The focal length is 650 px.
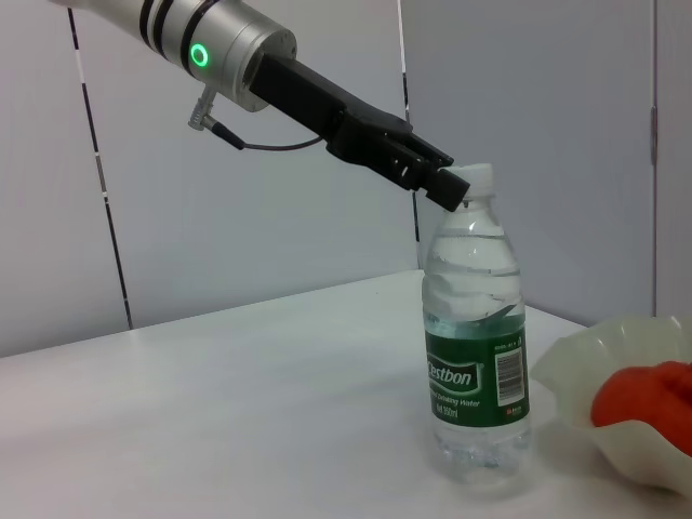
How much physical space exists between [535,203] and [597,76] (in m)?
0.152

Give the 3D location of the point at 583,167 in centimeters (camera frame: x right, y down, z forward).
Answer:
(21.7, -8.9, 62.2)

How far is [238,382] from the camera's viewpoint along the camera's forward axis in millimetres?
613

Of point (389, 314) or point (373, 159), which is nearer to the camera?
point (373, 159)

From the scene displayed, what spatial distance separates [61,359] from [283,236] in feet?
1.013

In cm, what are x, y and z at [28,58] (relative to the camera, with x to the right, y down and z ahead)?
(-36.4, -22.7, 74.0)

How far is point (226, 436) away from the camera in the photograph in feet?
1.668

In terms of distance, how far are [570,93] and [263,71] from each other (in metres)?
0.341

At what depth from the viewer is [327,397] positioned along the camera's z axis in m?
0.557

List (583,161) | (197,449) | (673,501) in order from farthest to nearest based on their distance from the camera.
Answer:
(583,161)
(197,449)
(673,501)

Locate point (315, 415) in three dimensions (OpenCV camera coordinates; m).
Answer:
(-0.031, 0.124, 0.527)

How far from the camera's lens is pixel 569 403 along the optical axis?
0.418 meters

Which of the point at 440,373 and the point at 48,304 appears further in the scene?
the point at 48,304

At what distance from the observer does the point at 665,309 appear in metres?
0.570

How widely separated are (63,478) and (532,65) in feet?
1.810

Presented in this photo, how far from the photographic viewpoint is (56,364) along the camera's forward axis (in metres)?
0.711

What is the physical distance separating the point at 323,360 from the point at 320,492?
23.0cm

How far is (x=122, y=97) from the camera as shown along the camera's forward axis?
78.2 centimetres

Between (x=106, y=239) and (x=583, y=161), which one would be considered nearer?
(x=583, y=161)

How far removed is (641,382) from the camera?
0.382 m

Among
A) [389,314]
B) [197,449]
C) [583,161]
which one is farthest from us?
[389,314]

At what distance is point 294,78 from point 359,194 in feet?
1.686

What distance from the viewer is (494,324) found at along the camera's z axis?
1.224 feet
